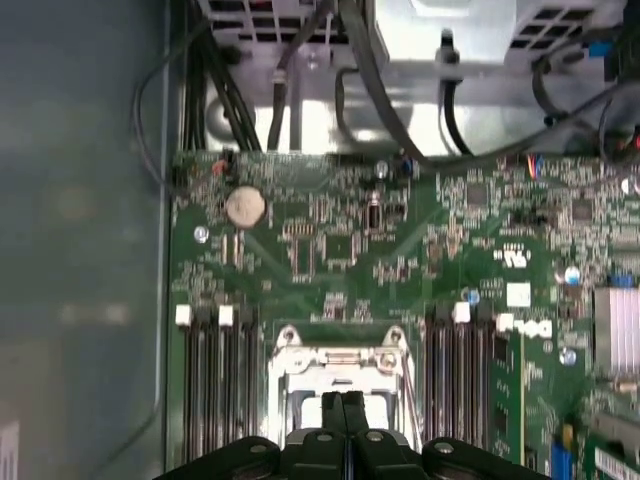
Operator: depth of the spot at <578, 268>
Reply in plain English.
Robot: 0.213 metres from the camera.
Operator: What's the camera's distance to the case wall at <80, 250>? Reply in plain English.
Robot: Depth: 0.132 metres.
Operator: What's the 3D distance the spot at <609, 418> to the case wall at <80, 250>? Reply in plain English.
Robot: roughly 0.231 metres
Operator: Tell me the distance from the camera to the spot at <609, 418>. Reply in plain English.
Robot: Estimated at 0.179 metres.
